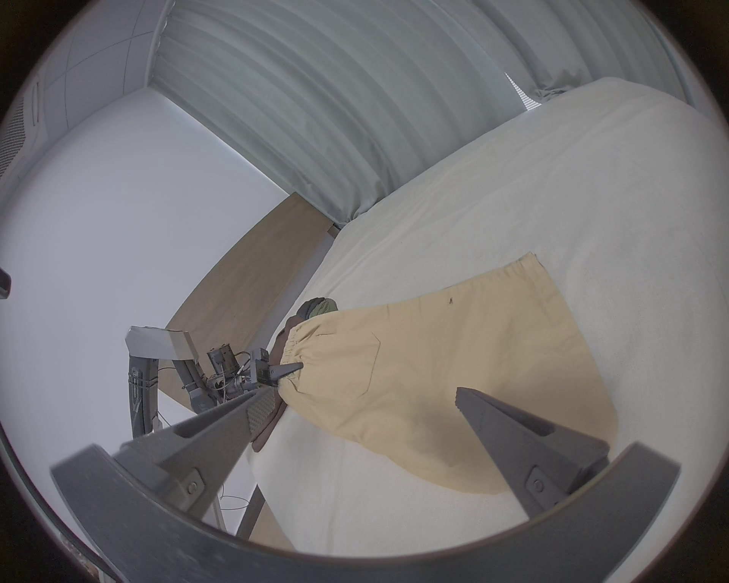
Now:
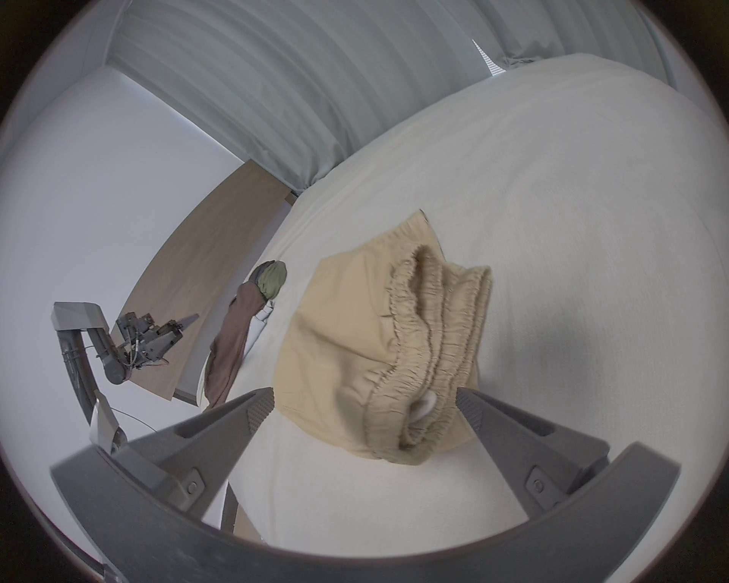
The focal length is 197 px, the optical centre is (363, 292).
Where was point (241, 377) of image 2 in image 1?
[291, 410]
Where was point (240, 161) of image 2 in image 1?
[286, 193]
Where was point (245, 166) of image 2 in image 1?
[290, 199]
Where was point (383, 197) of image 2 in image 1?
[440, 249]
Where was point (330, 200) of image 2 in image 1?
[379, 241]
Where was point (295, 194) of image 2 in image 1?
[337, 227]
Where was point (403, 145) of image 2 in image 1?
[450, 190]
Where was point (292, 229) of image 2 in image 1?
[340, 266]
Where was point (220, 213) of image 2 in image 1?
[267, 243]
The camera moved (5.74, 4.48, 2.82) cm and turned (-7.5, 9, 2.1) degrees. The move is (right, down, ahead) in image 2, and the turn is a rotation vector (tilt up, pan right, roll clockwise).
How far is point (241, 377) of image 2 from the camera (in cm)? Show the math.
Match in image 1: (291, 410)
Lens distortion: too large to triangulate
Depth by eye ≈ 41.0 cm
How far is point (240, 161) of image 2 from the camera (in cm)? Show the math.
Match in image 1: (286, 193)
Lens distortion: too large to triangulate
Depth by eye ≈ 112.2 cm
